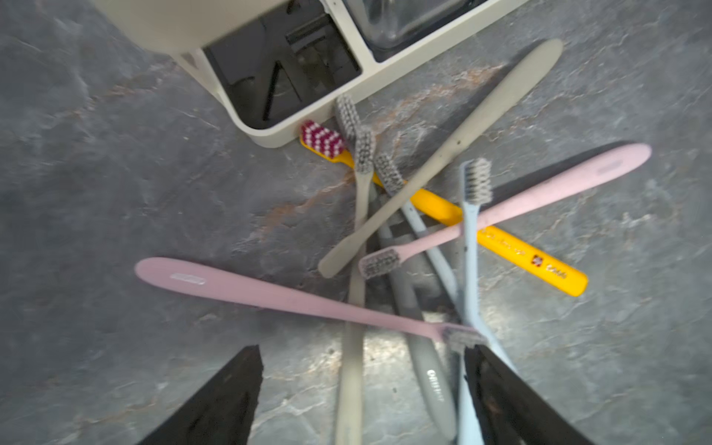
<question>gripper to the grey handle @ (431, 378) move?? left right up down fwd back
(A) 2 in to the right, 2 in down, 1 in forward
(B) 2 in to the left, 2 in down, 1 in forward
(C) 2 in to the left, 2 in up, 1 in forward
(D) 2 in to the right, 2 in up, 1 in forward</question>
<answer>(A)</answer>
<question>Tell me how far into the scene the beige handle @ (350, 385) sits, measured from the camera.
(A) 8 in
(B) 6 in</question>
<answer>(B)</answer>
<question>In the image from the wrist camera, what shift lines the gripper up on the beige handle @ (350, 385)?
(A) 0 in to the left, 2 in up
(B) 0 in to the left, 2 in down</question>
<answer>(B)</answer>
